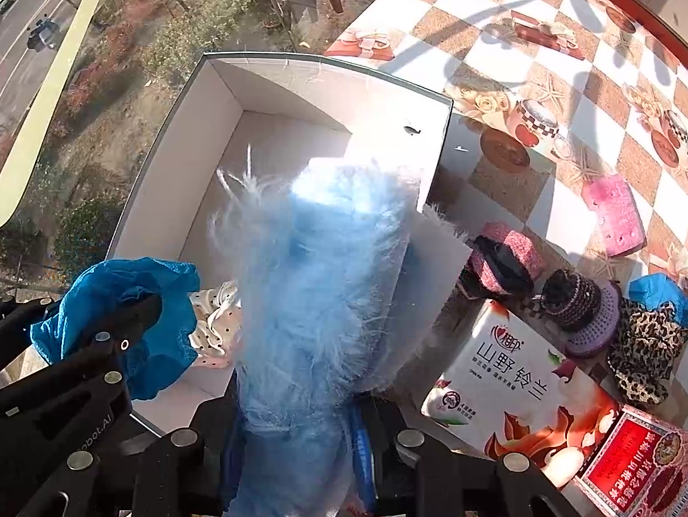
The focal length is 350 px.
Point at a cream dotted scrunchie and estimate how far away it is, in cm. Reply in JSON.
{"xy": [215, 324], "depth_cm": 26.2}
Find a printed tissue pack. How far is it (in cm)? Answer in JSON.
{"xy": [518, 393], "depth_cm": 19.5}
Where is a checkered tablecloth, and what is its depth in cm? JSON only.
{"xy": [552, 80], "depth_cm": 25.6}
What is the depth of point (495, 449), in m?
0.197
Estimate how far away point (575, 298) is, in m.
0.201
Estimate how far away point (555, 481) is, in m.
0.179
